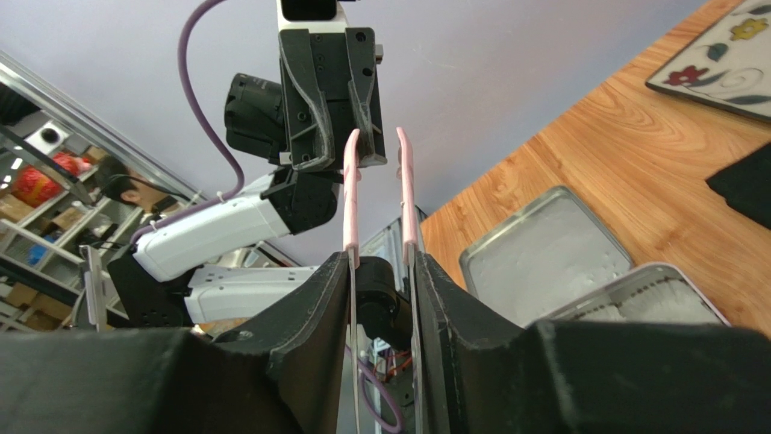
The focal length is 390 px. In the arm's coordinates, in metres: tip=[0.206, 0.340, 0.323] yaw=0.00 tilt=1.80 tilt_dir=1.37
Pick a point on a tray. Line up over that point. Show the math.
Tray: at (550, 255)
Spot straight below the gripper: below the picture
Offset right in the picture: about 0.016 m
Offset up in the picture: about 0.265 m
Picture right, in the arm's axes = (cos(yaw), sin(yaw)) = (cos(0.00), sin(0.00)) = (1.000, 0.000)
Picture up, in the arm's axes = (-sin(yaw), cos(yaw)) = (0.000, 1.000)
Move = offset right * picture right + offset up * picture up = 0.016 * (1.000, 0.000) + 0.265 * (0.000, 1.000) = (0.016, 0.265) m
Target = tip + move = (0.206, 0.340) + (0.016, 0.265) = (0.222, 0.605) m
Length of the move = sqrt(0.016^2 + 0.265^2) = 0.265 m
Lined up already (within 0.02 m)? 0.265 >= 0.02, so no
